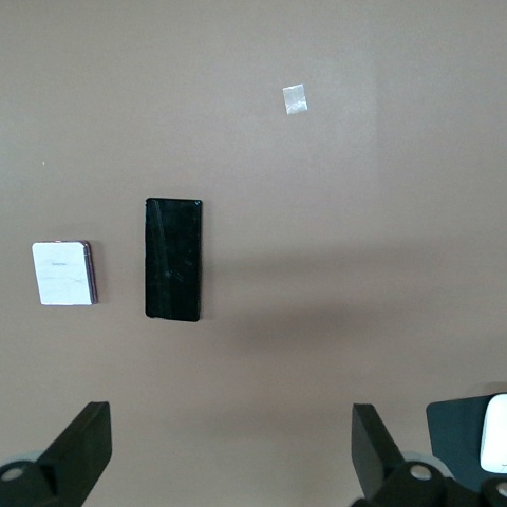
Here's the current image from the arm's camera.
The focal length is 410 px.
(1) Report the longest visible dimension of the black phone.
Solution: approximately 15.8 centimeters
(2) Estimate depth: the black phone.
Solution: approximately 51.5 centimeters
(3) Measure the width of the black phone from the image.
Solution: approximately 7.3 centimeters
